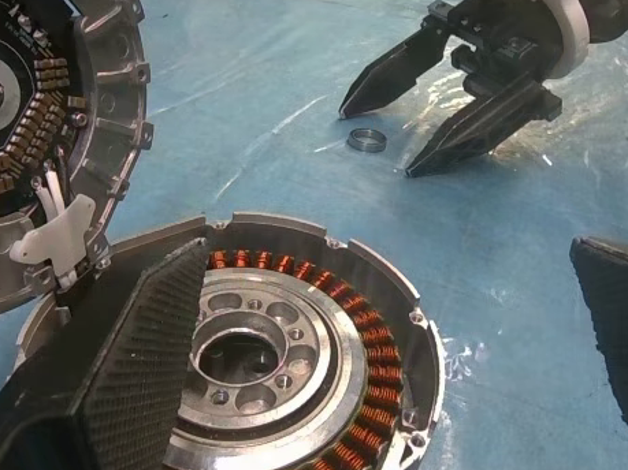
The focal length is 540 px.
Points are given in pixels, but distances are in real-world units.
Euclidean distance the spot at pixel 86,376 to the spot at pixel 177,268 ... 2.9 cm
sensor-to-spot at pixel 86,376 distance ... 6.1 cm
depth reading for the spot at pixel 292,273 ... 15.7 cm
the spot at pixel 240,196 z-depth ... 23.7 cm
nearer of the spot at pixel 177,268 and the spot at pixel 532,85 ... the spot at pixel 177,268
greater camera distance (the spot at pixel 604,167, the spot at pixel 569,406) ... the spot at pixel 604,167
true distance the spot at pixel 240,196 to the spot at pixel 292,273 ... 8.9 cm
